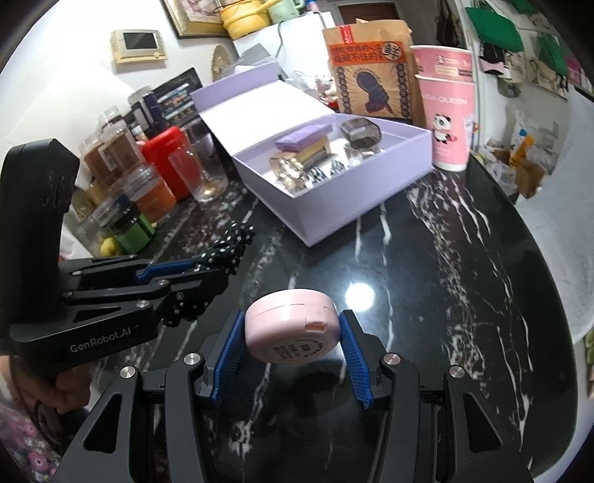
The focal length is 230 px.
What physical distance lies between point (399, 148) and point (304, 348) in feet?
0.759

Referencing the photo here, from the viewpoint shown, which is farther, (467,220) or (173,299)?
(467,220)

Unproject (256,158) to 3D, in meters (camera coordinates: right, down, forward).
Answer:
(-0.063, -0.165, 0.370)

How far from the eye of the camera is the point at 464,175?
9.42 inches

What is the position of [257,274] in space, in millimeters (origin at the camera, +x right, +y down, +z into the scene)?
(-36, 21, 228)

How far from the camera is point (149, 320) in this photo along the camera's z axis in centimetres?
8.9

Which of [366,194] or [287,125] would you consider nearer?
[366,194]

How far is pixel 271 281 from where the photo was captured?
21.6 centimetres

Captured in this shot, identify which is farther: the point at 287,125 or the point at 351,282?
the point at 287,125

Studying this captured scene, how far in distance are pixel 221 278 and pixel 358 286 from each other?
0.109 metres

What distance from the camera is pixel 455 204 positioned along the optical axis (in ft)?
0.685

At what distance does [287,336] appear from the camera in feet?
0.311

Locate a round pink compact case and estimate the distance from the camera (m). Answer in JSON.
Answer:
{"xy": [291, 330], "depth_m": 0.094}

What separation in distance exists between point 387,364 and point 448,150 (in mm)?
297

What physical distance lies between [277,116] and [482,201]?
1.237 ft

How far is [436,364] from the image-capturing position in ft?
0.389

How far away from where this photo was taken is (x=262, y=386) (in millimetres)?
147

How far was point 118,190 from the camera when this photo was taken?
1.128ft
